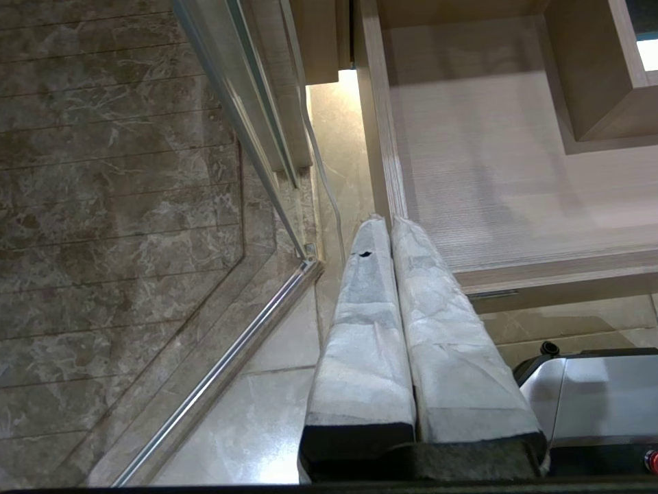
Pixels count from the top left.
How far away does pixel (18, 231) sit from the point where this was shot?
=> About 0.812m
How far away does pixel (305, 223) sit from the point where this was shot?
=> About 0.777m
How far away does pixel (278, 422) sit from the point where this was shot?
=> About 0.711m
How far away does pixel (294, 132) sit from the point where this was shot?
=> About 0.665m
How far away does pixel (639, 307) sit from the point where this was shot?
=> About 0.725m
